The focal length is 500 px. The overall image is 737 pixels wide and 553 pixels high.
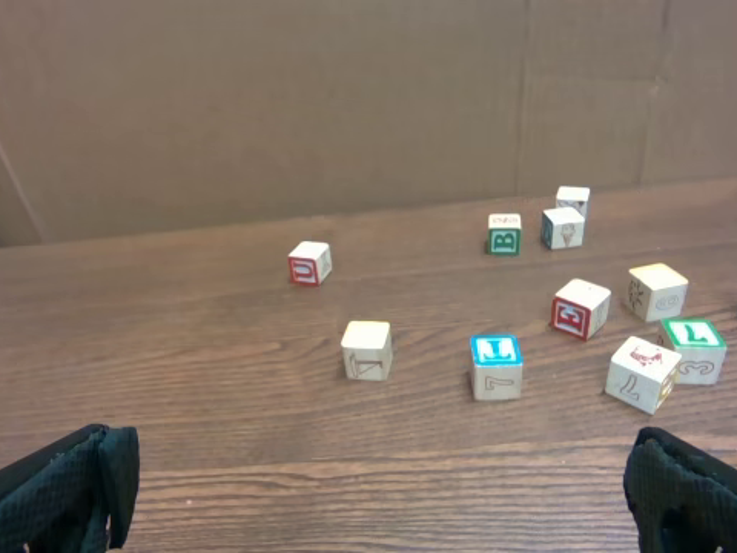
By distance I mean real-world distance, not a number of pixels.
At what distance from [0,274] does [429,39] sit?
55.3 centimetres

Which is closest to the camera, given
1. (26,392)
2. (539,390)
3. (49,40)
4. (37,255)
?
(539,390)

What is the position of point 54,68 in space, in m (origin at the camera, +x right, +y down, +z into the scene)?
(-0.360, -0.239, 0.563)

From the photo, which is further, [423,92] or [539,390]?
[423,92]

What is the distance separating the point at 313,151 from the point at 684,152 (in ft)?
1.431

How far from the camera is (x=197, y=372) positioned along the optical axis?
0.381 meters

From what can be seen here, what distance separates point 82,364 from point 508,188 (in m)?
0.490

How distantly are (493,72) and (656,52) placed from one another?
0.563 feet

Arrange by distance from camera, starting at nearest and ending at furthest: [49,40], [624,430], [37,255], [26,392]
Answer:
1. [624,430]
2. [26,392]
3. [49,40]
4. [37,255]

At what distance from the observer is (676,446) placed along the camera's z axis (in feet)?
0.267

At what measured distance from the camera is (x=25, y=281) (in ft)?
1.797

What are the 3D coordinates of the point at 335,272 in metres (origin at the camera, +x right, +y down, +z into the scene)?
(-0.032, -0.004, 0.491)

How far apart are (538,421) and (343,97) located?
410 mm

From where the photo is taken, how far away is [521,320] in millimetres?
397

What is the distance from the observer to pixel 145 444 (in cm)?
32.2

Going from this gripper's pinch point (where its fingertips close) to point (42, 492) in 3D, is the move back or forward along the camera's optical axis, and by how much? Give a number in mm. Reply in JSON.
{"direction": "back", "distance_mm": 24}

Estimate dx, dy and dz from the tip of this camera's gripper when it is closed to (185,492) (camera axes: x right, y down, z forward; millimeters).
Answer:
(-105, 92, 192)

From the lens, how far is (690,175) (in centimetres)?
60.0

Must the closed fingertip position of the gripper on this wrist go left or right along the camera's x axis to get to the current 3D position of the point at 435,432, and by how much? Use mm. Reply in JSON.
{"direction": "right", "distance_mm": 43}

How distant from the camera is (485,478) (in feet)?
0.906

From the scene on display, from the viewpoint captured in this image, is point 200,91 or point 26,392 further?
point 200,91

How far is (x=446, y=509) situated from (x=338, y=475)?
2.51 inches

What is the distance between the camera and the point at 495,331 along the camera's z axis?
1.274 ft

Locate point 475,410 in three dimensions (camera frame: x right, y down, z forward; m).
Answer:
(0.068, 0.086, 0.320)

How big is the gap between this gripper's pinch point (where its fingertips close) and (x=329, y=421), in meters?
0.239

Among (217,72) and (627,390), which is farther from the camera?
(217,72)

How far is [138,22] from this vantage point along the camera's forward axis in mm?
533
